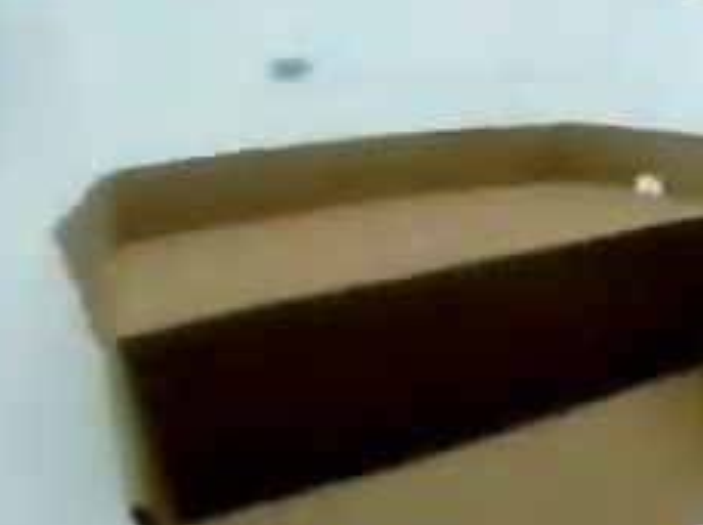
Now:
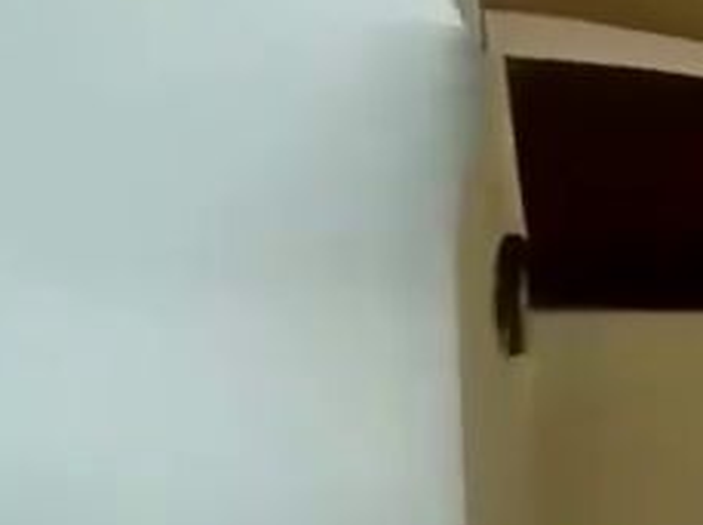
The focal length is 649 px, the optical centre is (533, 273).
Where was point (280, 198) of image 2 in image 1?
[28, 474]
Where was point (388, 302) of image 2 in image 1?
out of view
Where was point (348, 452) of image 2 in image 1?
out of view
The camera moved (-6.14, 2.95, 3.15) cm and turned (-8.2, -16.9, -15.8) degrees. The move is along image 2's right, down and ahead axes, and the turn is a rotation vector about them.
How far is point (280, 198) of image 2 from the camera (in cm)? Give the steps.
In image 1: (28, 474)
Lens distortion: too large to triangulate
Estimated depth ≈ 24.1 cm
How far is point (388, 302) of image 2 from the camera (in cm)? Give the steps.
In image 1: out of view, so can't triangulate
Estimated depth ≈ 22.5 cm
